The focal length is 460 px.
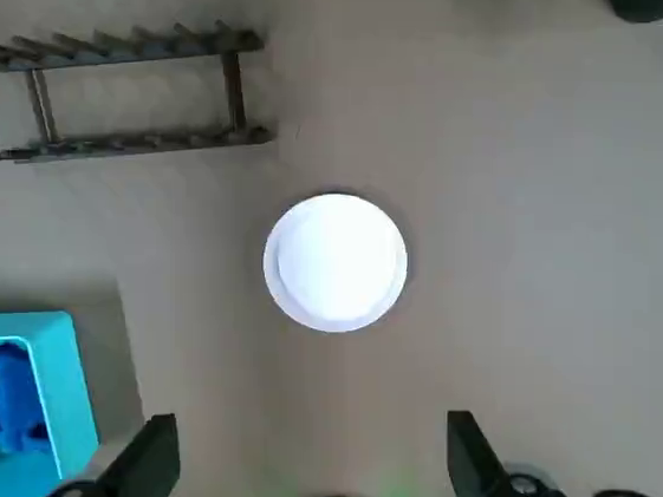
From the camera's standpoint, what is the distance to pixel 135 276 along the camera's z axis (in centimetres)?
61.7

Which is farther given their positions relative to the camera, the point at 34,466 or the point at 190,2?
the point at 34,466

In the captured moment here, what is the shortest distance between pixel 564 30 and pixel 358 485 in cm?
68.3

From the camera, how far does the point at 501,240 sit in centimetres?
59.4

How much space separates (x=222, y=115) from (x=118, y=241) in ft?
0.71

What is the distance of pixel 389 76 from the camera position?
21.50 inches

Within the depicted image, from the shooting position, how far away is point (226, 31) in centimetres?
52.3

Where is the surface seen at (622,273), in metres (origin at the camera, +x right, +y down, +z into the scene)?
(0.391, 0.033, 0.601)

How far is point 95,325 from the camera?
636mm

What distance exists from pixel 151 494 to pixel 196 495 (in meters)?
0.68

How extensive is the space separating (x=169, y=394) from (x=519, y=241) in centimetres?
53.3

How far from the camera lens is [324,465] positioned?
68.6 cm

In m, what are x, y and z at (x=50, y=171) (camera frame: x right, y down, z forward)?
(-0.355, -0.097, 0.584)

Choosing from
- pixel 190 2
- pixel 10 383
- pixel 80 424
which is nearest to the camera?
pixel 190 2

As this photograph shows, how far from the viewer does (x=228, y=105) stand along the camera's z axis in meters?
0.56

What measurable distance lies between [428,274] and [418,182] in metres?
0.12

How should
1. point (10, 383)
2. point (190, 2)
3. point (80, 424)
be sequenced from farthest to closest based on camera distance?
point (80, 424)
point (10, 383)
point (190, 2)

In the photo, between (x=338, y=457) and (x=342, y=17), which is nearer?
(x=342, y=17)

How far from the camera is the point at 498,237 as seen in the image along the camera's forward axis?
59.3 cm

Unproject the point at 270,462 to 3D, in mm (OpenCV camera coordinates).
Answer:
(-93, 323, 686)

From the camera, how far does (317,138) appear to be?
566 mm

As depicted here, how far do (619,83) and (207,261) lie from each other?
55.9cm

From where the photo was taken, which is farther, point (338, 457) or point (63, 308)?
point (338, 457)
